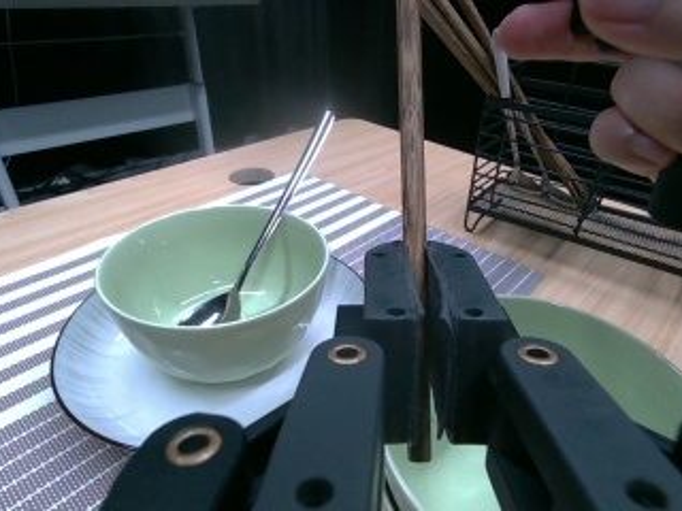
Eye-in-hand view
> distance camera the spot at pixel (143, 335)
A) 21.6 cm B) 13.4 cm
A)
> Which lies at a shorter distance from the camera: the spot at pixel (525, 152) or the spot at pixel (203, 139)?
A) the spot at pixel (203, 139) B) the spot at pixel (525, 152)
B)
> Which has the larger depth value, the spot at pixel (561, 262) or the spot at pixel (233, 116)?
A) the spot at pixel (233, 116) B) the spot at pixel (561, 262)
A)
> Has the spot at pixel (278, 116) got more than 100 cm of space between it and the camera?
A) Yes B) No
A)
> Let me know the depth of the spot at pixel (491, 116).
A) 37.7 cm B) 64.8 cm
A)
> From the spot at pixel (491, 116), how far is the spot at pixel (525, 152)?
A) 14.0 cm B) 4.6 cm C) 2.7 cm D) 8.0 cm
B)
